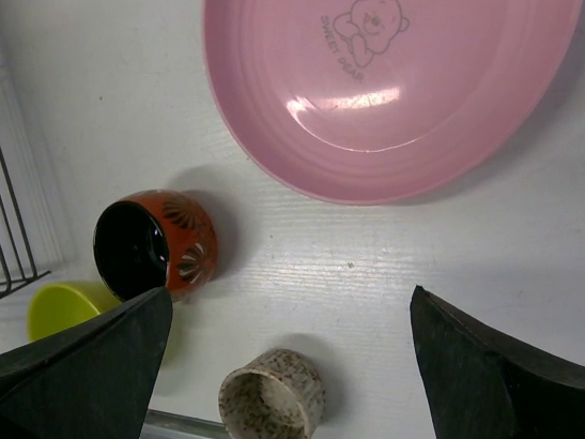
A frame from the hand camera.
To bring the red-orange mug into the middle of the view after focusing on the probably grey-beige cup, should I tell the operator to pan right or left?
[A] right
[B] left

B

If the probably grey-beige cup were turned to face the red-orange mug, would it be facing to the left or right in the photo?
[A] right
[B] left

B

